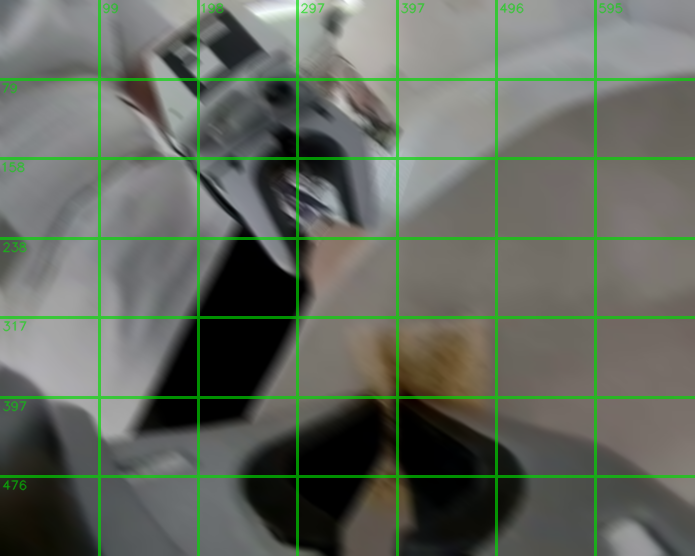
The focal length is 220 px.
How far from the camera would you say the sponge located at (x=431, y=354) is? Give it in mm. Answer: 109
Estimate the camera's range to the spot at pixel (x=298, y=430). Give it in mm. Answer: 65
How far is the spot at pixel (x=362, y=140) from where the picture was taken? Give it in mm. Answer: 146
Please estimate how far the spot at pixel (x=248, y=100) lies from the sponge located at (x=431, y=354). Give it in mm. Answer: 195
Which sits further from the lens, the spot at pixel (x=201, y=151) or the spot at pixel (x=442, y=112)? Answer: spot at pixel (x=442, y=112)
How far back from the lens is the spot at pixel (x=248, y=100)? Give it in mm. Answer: 122
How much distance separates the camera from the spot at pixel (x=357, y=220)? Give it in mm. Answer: 153
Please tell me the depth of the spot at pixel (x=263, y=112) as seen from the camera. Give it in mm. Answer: 129
